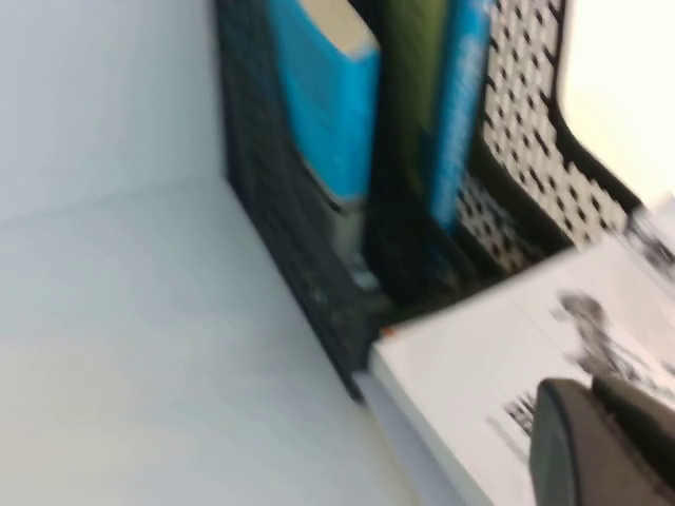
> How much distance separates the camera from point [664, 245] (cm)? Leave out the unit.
47.8
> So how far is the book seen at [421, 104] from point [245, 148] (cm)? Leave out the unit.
19.2
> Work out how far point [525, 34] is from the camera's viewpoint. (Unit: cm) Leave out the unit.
52.3
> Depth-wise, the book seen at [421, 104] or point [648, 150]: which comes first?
book seen at [421, 104]
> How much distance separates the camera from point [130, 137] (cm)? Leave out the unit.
56.9
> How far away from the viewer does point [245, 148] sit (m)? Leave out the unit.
0.555
